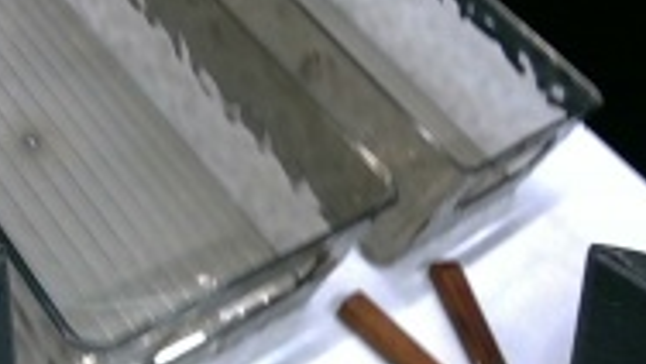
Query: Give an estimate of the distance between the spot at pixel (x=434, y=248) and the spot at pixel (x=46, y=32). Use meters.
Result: 0.236
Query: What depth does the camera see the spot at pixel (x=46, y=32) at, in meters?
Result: 0.379
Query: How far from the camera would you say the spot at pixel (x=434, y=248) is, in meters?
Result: 0.410
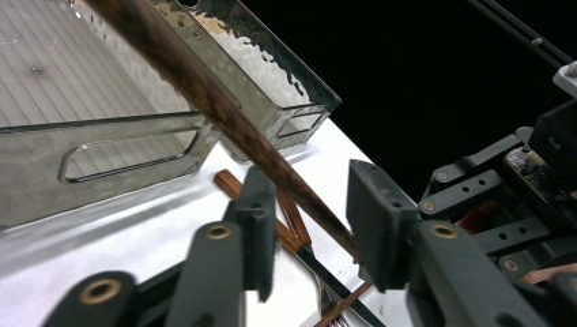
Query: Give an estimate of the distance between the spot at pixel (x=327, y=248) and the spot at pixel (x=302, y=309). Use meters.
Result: 0.077
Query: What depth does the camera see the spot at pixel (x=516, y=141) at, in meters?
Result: 0.165
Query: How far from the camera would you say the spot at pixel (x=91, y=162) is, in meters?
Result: 0.205
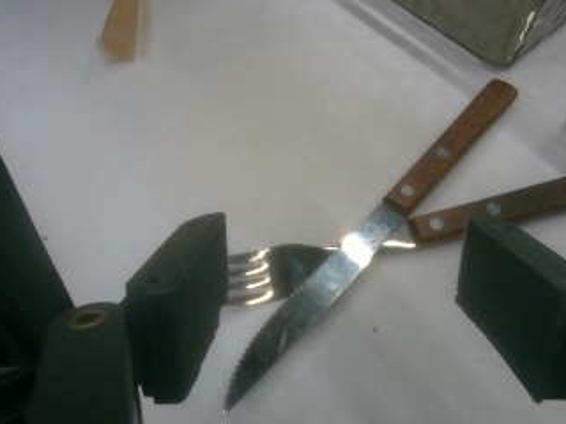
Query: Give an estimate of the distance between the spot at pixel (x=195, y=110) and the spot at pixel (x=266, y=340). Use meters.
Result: 0.135
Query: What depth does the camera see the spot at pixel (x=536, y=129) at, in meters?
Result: 0.189
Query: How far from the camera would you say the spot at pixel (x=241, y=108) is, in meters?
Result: 0.218
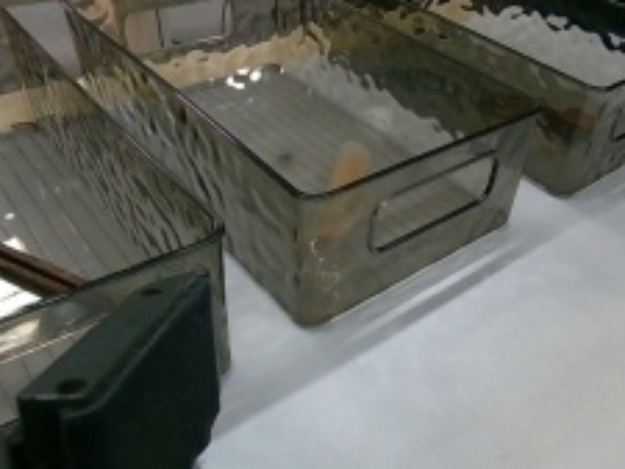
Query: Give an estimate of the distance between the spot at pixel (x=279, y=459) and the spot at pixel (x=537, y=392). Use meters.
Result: 0.115
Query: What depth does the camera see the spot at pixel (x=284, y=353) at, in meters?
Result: 0.270
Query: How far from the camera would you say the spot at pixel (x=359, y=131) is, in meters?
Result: 0.424
